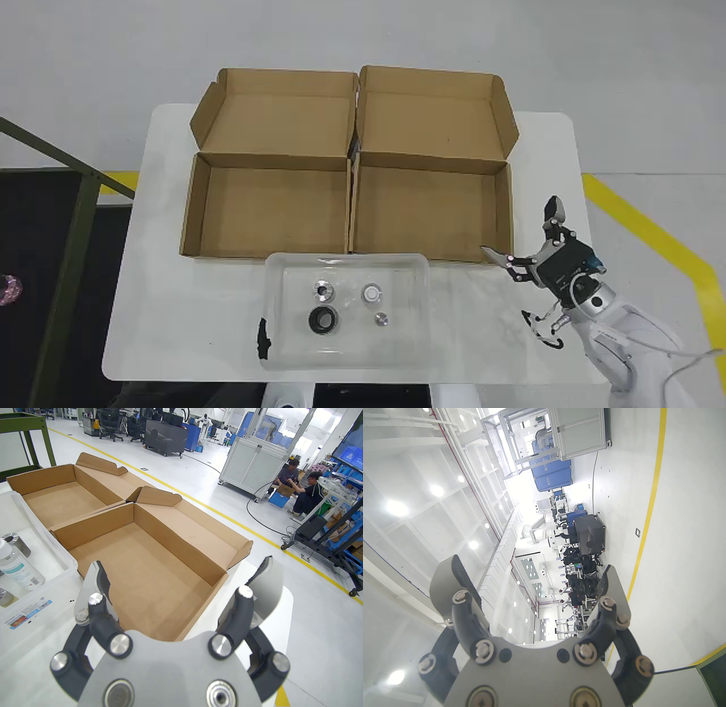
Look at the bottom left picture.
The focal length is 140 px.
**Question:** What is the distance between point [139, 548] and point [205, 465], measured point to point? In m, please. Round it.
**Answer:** ~4.12 metres

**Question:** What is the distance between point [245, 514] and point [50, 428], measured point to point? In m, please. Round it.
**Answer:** ~5.02 metres

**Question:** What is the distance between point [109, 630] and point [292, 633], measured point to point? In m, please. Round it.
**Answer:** ~1.35 metres

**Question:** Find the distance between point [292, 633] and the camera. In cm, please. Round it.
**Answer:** ~92 centimetres

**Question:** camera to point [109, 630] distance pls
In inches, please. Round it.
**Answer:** ~3 inches

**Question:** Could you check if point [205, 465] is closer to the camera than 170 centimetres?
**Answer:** no

